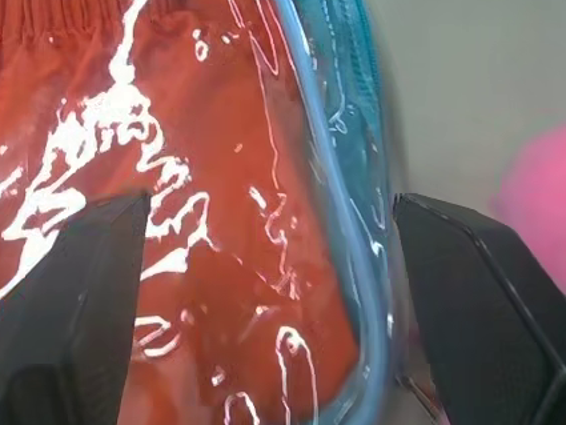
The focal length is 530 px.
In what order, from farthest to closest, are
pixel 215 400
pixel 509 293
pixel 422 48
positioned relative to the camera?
pixel 422 48 > pixel 215 400 > pixel 509 293

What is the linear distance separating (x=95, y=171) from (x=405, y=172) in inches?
3.66

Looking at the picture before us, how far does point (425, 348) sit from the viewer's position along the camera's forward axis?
88mm

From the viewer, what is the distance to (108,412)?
7.3 centimetres

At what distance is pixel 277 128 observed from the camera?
14.8 cm

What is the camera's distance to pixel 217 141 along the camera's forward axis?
0.145 meters

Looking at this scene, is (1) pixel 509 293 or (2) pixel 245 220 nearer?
(1) pixel 509 293

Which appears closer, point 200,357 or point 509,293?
point 509,293

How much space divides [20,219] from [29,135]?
0.026 metres

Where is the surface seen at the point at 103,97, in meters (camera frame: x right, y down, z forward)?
(-0.054, -0.034, 0.151)

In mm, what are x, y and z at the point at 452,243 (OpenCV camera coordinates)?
(25, 4, 82)

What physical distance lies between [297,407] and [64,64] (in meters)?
0.119

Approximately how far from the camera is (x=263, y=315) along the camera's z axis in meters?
0.124

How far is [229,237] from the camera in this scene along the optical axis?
0.133 m

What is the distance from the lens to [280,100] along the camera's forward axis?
0.509ft

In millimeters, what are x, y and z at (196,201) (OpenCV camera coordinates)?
(-23, -3, 137)

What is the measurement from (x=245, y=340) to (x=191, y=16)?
0.100 metres

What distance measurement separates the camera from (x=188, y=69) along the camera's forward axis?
6.05 inches

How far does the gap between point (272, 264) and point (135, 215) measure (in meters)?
0.047

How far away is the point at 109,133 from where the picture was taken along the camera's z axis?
0.147m

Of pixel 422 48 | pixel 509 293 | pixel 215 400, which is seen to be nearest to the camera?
pixel 509 293

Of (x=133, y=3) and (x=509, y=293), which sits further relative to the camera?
(x=133, y=3)

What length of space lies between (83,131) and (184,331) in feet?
0.225
